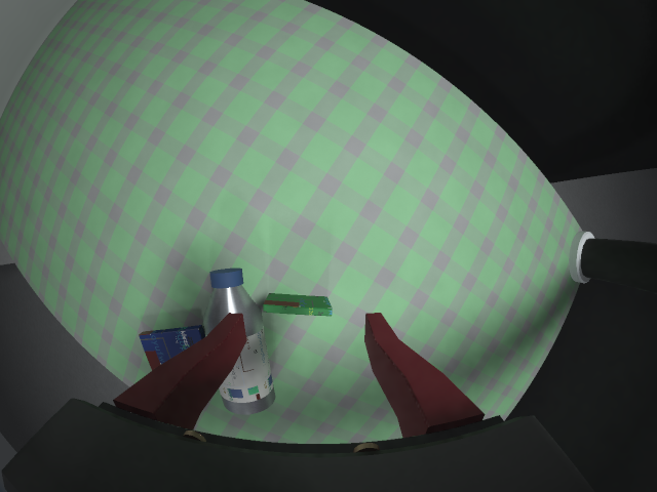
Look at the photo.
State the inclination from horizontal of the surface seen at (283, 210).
About 0 degrees.
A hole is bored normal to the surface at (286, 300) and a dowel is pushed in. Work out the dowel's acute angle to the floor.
About 0 degrees.
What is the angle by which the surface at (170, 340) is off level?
About 0 degrees.
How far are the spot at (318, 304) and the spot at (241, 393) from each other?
About 10.9 cm.
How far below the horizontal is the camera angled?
About 83 degrees.
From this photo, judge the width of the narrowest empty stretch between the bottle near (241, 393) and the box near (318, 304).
About 0.6 cm.
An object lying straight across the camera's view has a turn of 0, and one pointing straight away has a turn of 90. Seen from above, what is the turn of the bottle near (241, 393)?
About 86 degrees.
